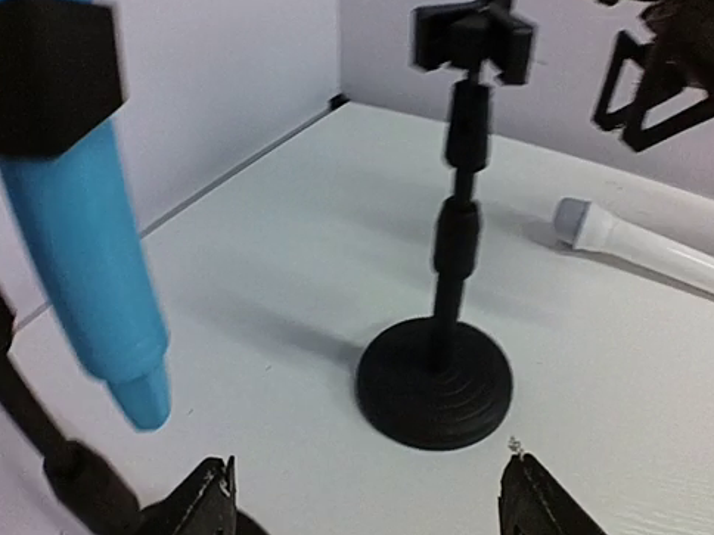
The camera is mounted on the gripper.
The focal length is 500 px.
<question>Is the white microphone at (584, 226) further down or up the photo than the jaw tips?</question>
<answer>up</answer>
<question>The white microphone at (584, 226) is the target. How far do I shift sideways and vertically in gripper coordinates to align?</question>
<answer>right by 19 centimeters, down by 9 centimeters</answer>
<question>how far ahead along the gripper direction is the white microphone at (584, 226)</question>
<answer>~32 centimeters</answer>
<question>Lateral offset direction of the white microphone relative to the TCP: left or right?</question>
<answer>right</answer>
